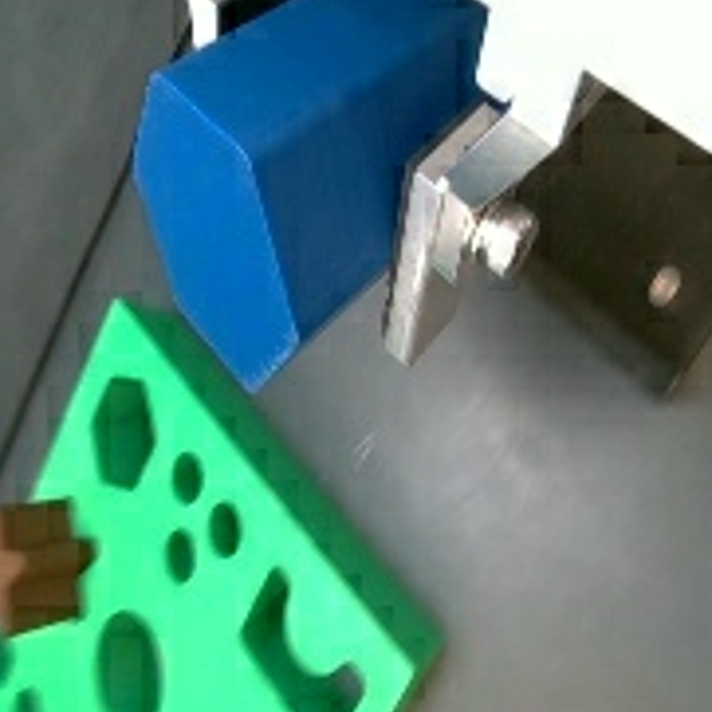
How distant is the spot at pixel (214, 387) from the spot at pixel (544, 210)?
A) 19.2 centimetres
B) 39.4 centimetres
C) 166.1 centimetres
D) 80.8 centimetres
A
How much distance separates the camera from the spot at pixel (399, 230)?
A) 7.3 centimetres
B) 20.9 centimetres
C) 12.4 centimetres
C
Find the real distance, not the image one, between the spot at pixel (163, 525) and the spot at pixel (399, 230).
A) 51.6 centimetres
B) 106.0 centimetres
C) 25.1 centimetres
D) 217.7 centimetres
C
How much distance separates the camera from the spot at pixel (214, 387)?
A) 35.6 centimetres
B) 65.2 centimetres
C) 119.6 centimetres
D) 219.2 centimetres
A
